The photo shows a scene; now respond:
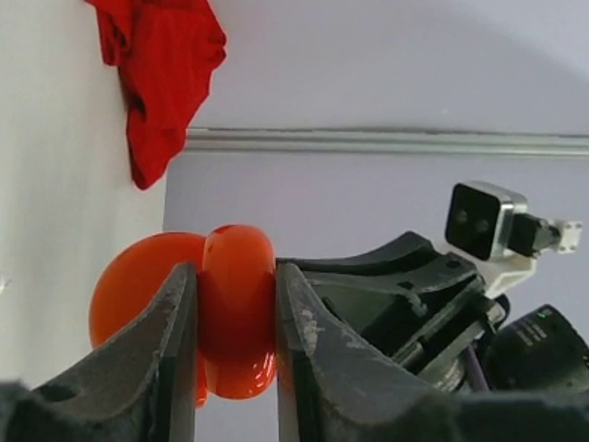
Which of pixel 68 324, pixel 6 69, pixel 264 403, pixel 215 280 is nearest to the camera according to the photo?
pixel 215 280

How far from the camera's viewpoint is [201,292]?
143 millimetres

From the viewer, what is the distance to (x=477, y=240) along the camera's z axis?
36.3 centimetres

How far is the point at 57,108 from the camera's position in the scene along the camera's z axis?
417 millimetres

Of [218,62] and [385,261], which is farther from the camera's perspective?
[218,62]

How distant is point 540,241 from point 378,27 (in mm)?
475

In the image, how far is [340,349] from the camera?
0.094 metres

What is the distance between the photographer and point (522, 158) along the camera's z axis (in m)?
1.013

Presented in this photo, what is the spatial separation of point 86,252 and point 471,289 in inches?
12.80

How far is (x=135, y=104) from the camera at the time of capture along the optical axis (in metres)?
0.625

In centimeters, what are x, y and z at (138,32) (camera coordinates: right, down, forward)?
(-15.7, -19.0, 56.9)

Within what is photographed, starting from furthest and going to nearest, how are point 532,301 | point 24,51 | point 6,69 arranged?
point 532,301, point 24,51, point 6,69

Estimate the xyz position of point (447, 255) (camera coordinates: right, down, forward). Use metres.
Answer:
(0.085, 0.019, 0.338)

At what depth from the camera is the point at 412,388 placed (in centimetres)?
7.9

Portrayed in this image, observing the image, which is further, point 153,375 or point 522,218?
point 522,218

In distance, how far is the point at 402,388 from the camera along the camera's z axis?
0.079 metres

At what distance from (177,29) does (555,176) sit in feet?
2.286

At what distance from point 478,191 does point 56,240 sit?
296 millimetres

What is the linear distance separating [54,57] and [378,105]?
611 millimetres

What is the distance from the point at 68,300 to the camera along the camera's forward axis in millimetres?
450

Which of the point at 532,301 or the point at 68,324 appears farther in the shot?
the point at 532,301

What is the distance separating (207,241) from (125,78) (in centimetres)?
49.2

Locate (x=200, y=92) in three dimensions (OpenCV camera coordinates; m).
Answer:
(-0.124, -0.169, 0.755)
